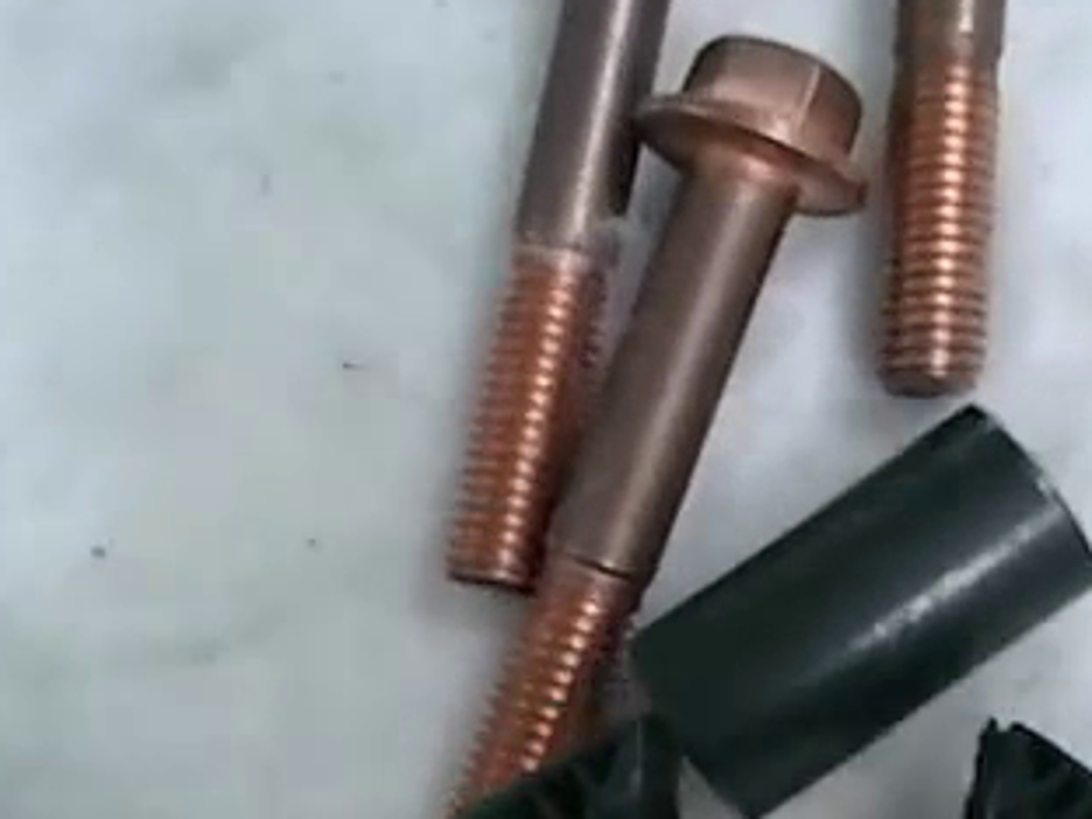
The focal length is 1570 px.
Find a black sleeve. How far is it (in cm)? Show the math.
Pixel: (859, 610)
Edges: (674, 744), (1048, 485)
Size in the image = sqrt((1048 - 674)**2 + (744 - 485)**2) = 455 px
True size ~ 4.0 cm
Distance from the camera = focal length * true size / size in the image = 1570 * 4.0 / 455 = 13.8 cm
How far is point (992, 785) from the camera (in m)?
0.123
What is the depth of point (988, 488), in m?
0.138
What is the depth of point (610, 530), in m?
0.144
